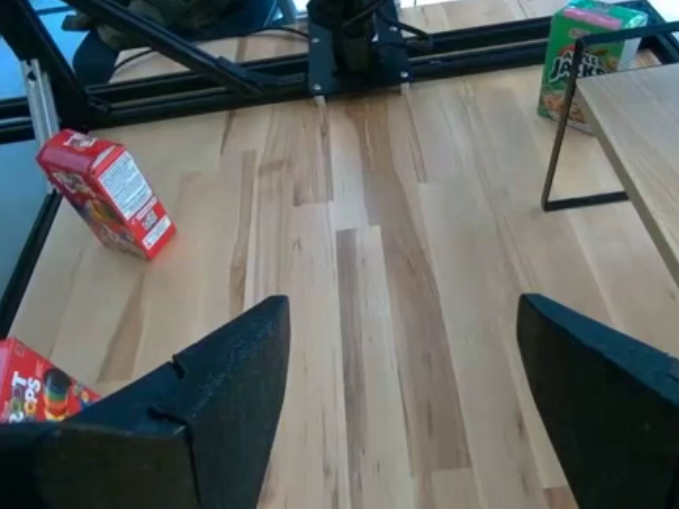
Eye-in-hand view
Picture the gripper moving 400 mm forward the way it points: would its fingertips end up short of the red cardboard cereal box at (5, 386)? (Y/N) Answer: N
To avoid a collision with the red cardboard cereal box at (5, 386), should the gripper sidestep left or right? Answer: right
